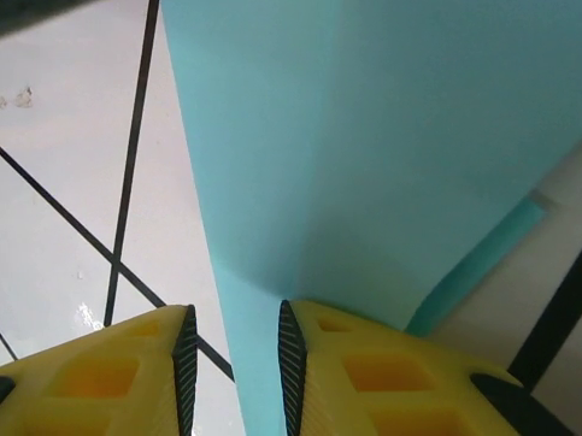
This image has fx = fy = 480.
The sideways correction needed to align the end effector with the blue paper at (391, 62) is 25 mm right.
The scene depth at the blue paper at (391, 62) is 79 mm.
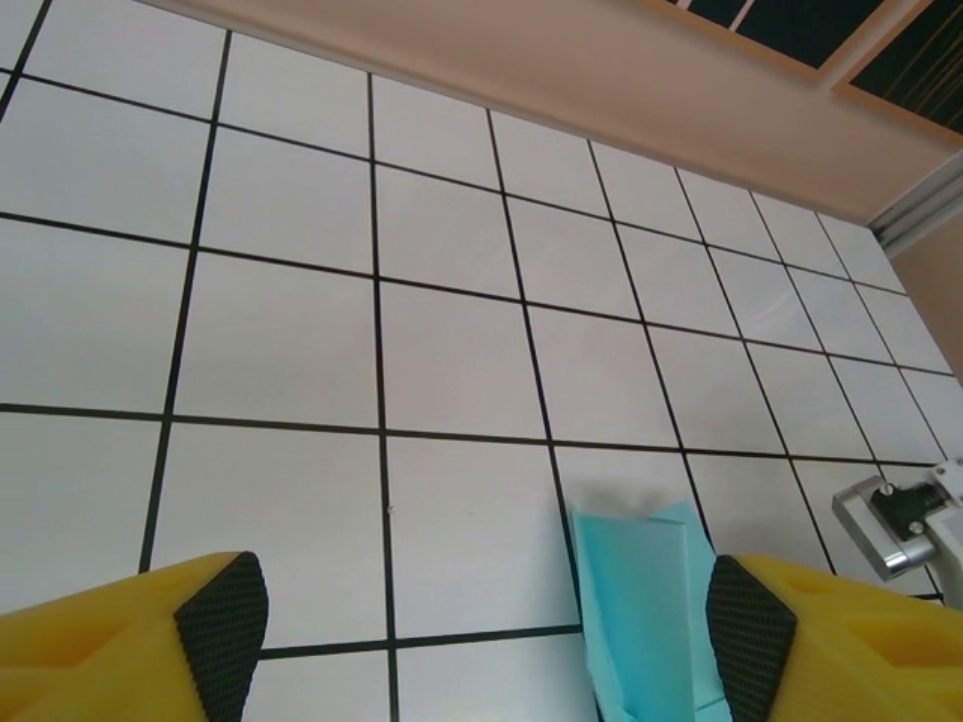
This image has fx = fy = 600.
The sideways correction needed to align the end effector with the blue paper at (643, 570) is 78 mm right.
The scene depth at the blue paper at (643, 570) is 288 mm.
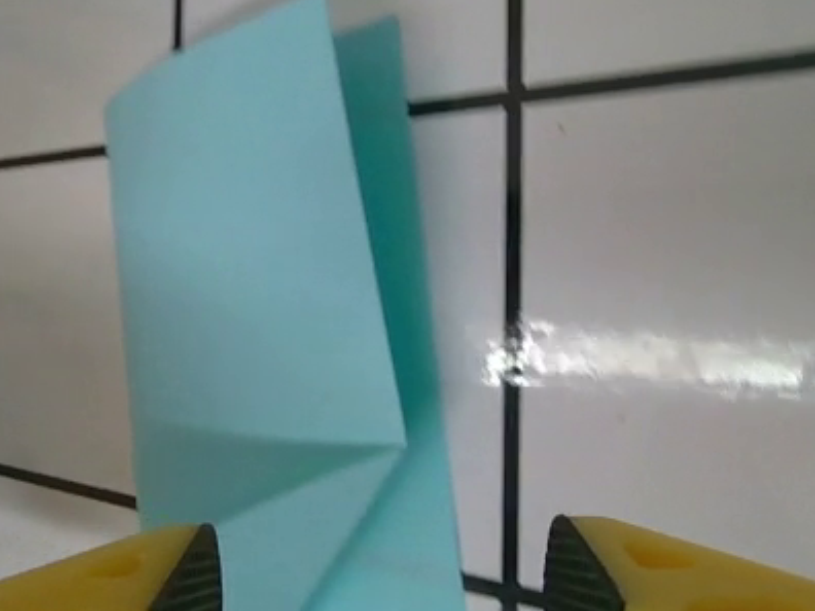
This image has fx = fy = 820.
The sideways correction needed to align the end effector with the paper at (264, 177) is 27 mm left.
The scene depth at the paper at (264, 177) is 196 mm.
